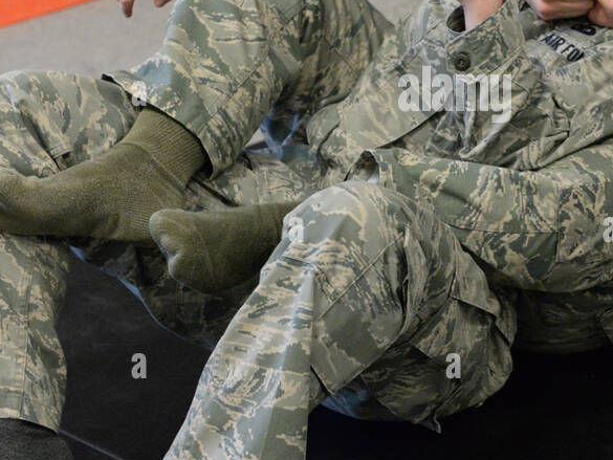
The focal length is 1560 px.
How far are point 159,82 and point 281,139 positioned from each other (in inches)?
12.8

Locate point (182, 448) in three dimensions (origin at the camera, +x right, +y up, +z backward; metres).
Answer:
(-0.13, -0.24, -1.71)

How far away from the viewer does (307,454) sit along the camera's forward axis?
2107mm

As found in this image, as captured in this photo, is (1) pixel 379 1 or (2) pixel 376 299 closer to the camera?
(2) pixel 376 299

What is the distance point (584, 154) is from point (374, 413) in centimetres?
44

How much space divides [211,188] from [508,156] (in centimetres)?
41

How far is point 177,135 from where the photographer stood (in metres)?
2.06

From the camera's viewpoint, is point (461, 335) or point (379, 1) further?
point (379, 1)

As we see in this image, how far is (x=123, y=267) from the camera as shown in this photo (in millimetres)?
2059

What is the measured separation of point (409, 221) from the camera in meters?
1.77

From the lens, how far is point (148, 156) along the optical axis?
2.00 meters

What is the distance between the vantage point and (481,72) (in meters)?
1.99

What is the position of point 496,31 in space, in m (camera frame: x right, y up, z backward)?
(0.24, 0.25, -1.97)

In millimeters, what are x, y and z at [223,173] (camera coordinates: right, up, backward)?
(-114, 79, -2176)

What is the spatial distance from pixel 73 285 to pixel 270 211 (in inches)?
31.8

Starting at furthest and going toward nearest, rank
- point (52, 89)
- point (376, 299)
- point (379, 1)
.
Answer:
point (379, 1), point (52, 89), point (376, 299)

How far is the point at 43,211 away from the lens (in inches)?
73.8

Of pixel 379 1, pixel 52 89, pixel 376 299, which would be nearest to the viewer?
pixel 376 299

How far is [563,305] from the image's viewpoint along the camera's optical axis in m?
2.15

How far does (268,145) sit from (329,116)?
0.20 m

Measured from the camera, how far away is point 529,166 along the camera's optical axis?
6.66ft

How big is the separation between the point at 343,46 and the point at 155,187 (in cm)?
43
